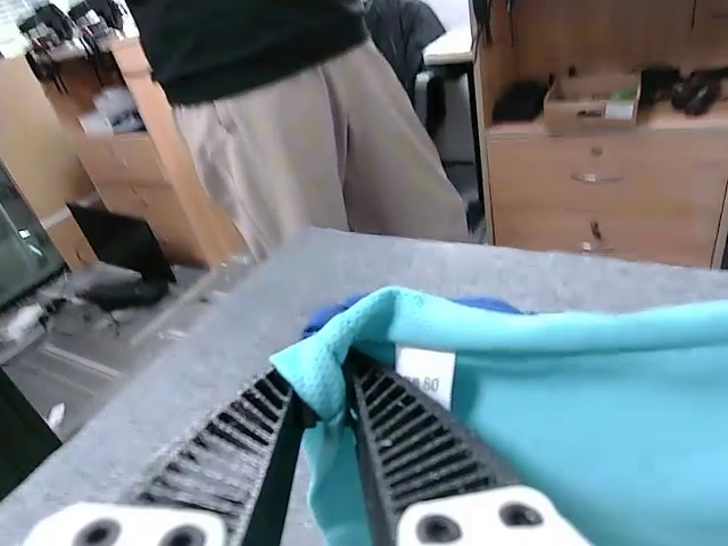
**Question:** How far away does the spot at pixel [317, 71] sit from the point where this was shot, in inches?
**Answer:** About 26.7 inches.

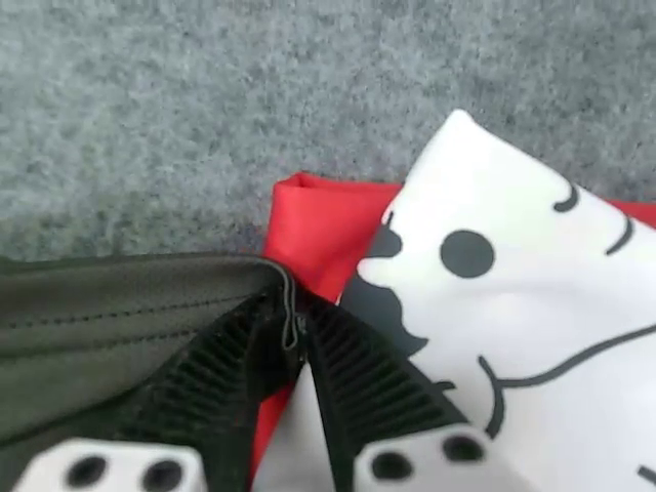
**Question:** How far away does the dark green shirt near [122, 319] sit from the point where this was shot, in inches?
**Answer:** About 4.6 inches.

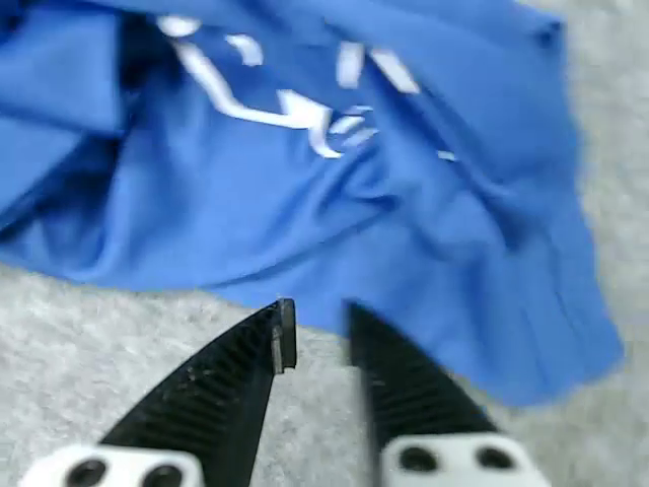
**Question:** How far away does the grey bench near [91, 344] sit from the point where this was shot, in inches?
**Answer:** About 6.9 inches.

